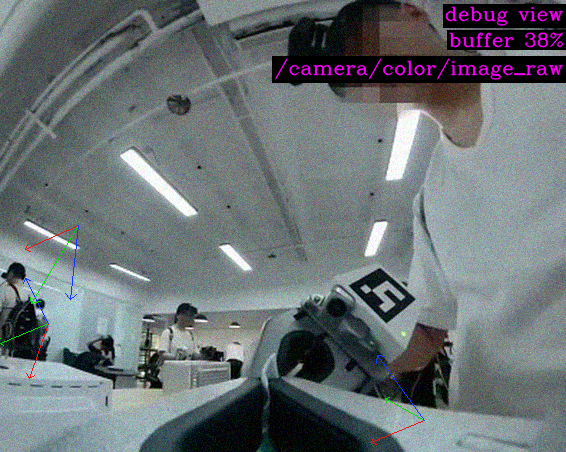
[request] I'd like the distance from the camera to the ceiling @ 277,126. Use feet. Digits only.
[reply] 8.6
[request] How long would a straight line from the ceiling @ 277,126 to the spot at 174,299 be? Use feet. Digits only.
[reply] 17.1
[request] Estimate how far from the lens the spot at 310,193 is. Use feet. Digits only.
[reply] 12.0
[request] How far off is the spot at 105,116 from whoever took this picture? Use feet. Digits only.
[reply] 7.4
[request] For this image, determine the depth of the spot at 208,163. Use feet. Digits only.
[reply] 10.5
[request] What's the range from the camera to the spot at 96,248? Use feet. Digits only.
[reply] 15.5
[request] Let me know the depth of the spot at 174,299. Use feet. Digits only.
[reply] 17.7
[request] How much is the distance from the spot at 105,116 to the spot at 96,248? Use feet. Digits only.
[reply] 13.9
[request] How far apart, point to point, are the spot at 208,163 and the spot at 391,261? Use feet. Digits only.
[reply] 15.4
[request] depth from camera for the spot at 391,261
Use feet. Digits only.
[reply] 17.0
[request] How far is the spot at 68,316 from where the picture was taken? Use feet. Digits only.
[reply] 11.0
